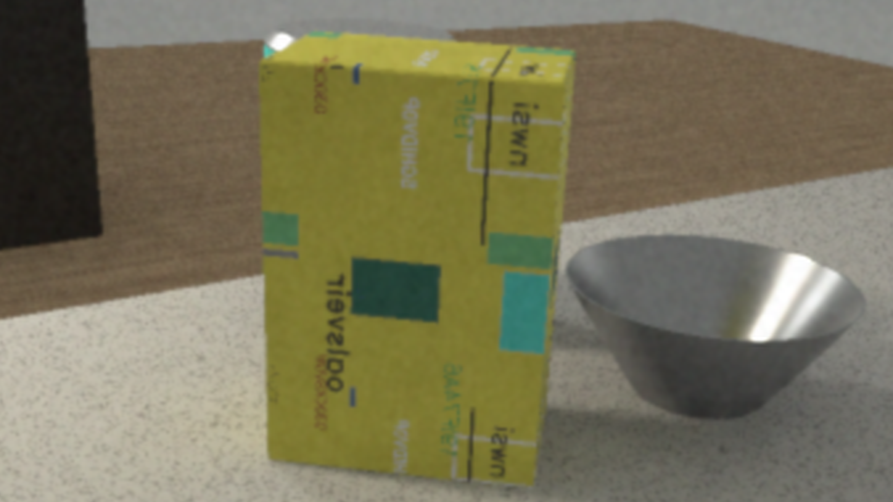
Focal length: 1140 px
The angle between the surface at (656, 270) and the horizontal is 57°.
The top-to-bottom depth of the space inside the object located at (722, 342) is 4 cm.
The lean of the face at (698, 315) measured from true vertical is 34°.
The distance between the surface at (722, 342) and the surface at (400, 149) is 12 cm.
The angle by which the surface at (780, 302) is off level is 56°.
